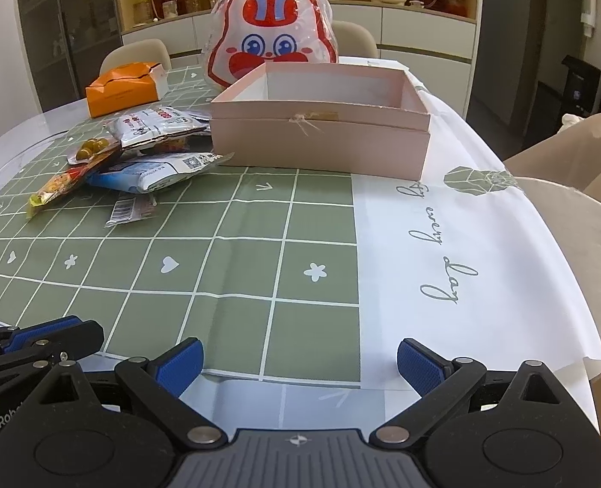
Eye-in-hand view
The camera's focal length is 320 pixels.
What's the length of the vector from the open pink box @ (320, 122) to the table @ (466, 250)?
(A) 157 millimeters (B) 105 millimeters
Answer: (A) 157 millimeters
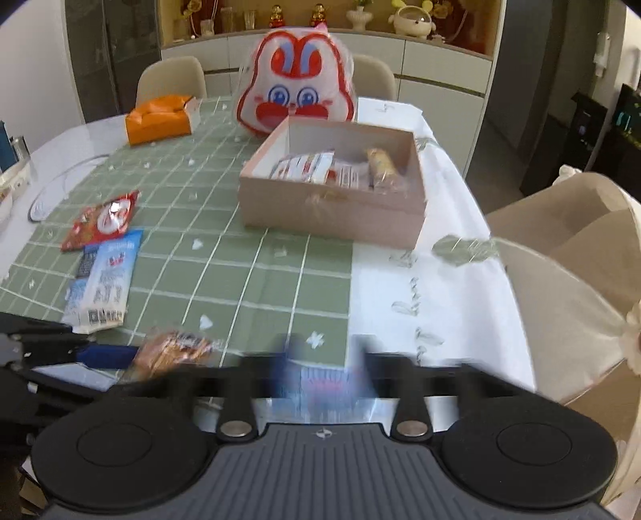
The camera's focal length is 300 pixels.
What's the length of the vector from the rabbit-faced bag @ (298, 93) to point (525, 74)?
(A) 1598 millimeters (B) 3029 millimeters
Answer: (B) 3029 millimeters
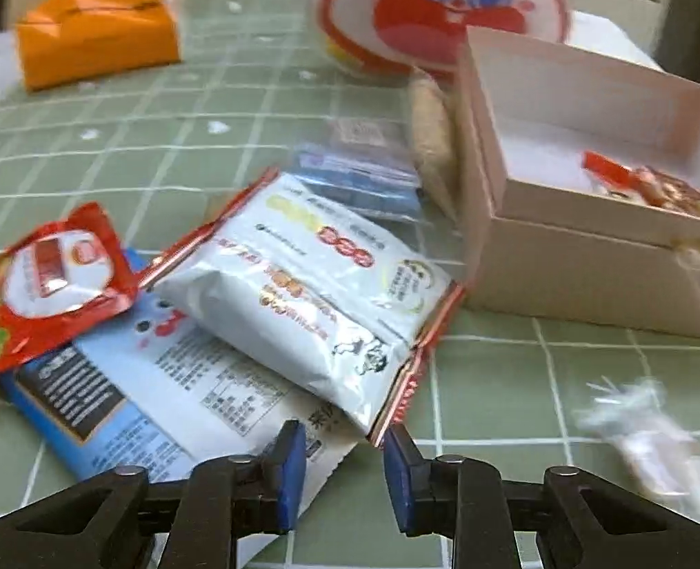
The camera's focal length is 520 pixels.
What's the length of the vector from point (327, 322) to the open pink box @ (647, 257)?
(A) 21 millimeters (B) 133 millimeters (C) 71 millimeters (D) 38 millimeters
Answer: (B) 133 millimeters
